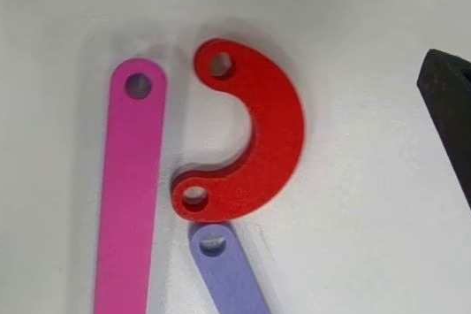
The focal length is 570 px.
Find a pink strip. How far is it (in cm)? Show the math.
Position in the image: (135, 114)
Edge pixels: (99, 222), (153, 227)
Apparent size = √((153 - 99)² + (227 - 222)²) = 54 px
True size ≈ 2.0 cm
Distance = focal length · true size / apparent size = 570 · 2.0 / 54 = 21.1 cm
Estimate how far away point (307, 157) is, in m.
0.217
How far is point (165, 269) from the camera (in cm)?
22.5
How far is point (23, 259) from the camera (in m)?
0.223
